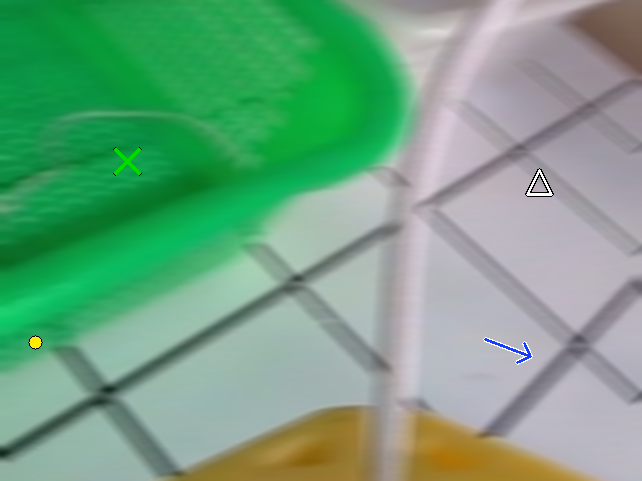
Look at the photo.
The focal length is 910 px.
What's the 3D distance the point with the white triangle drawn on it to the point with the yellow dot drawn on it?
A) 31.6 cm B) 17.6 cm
A
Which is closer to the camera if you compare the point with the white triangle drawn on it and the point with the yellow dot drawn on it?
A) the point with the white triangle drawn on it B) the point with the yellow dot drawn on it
B
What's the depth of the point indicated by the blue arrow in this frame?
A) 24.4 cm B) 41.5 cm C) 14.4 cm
B
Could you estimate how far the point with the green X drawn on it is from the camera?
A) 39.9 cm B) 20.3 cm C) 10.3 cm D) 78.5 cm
A
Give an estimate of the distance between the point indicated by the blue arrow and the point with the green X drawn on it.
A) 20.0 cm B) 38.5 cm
A
